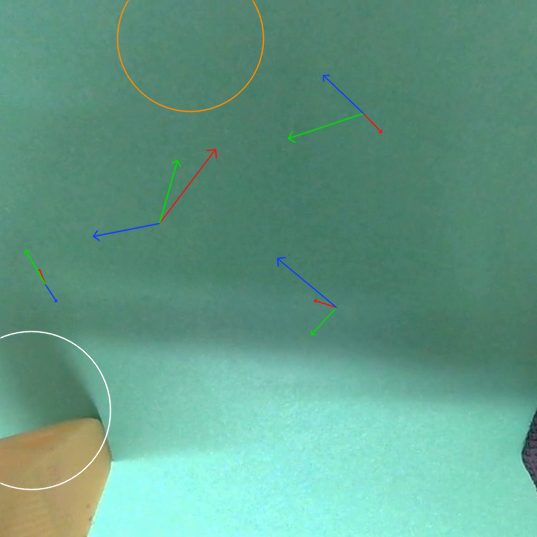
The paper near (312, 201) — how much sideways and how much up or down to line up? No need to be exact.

You point straight at the paper near (312, 201) after moving 0 centimeters left and 5 centimeters up.

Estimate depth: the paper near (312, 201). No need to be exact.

The paper near (312, 201) is at a depth of 7 centimeters.

